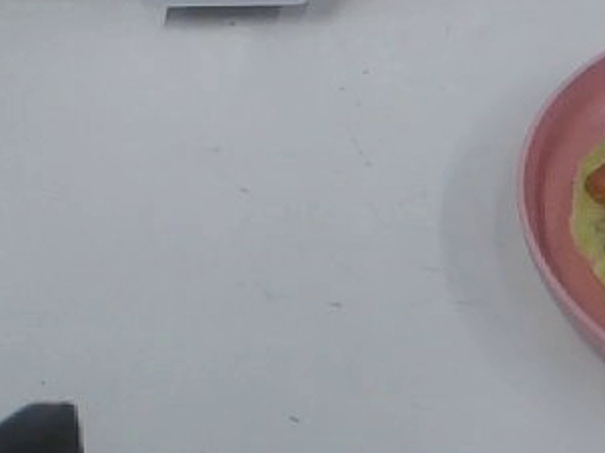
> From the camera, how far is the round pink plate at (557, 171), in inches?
17.0 inches
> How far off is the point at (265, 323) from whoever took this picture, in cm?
42.9 centimeters
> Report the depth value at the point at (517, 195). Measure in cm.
40.3 centimeters
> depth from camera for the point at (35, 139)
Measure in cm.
52.4 centimeters
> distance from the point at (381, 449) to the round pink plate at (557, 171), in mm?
146 millimeters
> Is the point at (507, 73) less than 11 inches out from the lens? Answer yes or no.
no
